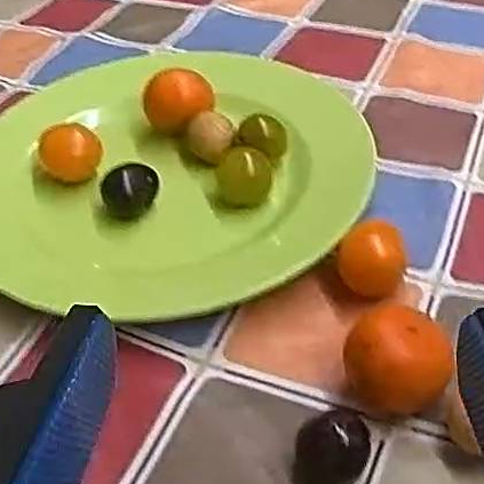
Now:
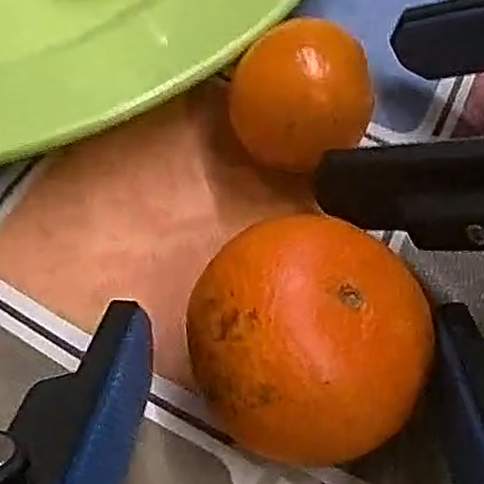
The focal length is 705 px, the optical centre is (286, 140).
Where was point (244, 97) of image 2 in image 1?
[346, 263]
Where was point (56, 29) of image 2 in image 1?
[228, 239]
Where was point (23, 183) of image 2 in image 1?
[234, 319]
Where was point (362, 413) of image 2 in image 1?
[426, 377]
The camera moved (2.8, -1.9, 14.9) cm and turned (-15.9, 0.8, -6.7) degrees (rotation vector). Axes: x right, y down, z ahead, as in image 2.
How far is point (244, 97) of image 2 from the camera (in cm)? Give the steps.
Same point in image 1: (346, 263)
Lens distortion: small
Without the rotation = (346, 263) rotated by (15.9, -0.8, 6.7) degrees = (332, 72)
Disparity in x = 332 - 244 = 88 px
Pixels from centre = 332 - 286 = 46 px
Depth = (focal length * move right - pixels from centre * move ahead) / disparity = (705 * 2.8 - 46 * 14.9) / 88 = (1974 - 685.4) / 88 = 1288.6 / 88 = 14.6 cm
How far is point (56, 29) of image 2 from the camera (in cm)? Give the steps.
Same point in image 1: (228, 239)
Lens distortion: too large to triangulate
Depth by eye: about 17.3 cm
